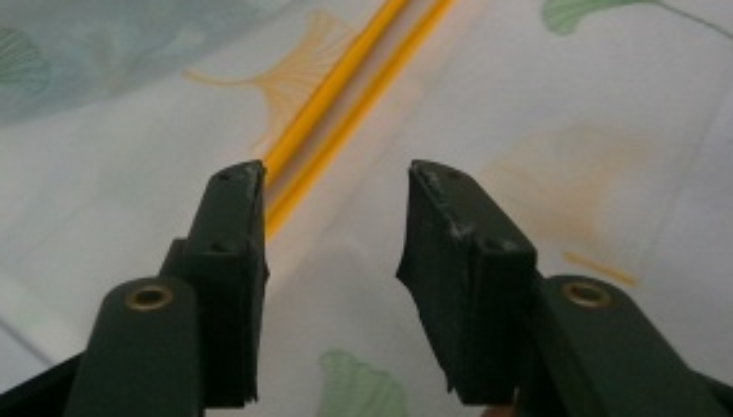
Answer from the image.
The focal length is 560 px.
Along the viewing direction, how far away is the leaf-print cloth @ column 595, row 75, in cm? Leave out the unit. 16.2
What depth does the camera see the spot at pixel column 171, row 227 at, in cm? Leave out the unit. 15.8
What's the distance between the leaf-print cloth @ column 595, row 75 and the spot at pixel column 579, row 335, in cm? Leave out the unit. 11.5
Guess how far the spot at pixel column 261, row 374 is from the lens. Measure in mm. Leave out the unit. 133
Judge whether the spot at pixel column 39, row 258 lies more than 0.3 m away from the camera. no
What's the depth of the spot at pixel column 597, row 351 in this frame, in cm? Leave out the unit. 6.5
